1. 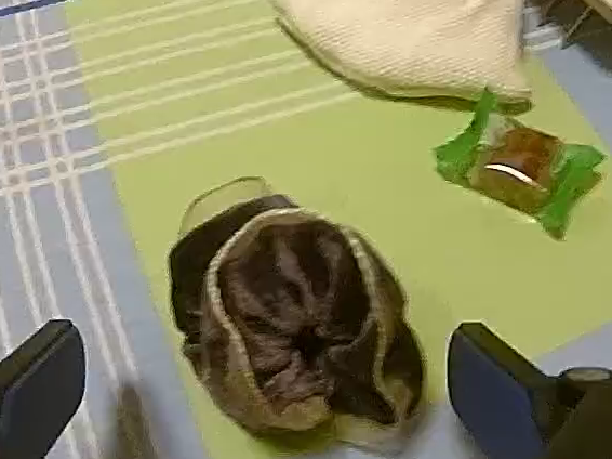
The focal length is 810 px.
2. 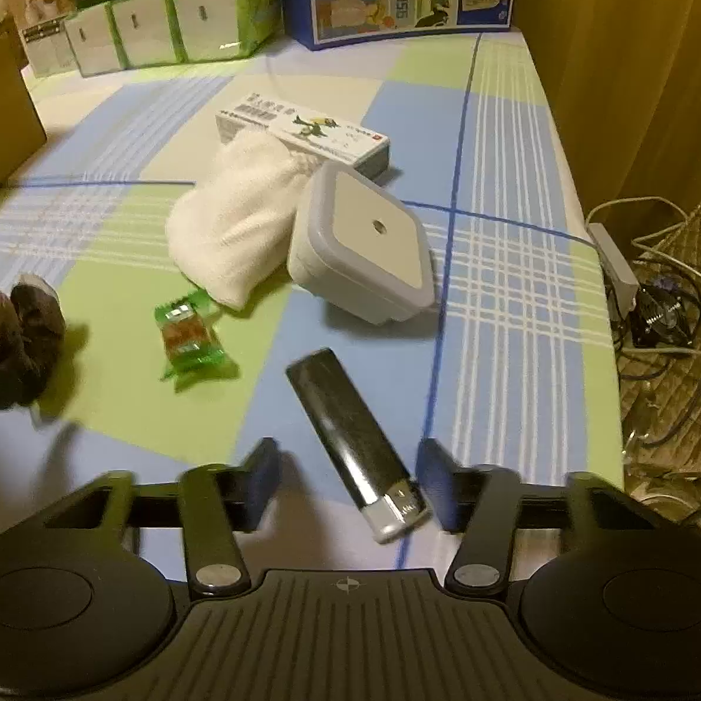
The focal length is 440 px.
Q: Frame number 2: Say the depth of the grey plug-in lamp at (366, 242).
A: 178 mm
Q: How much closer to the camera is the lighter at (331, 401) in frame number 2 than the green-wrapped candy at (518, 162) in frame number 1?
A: 45 mm
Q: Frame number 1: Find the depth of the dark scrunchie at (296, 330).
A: 155 mm
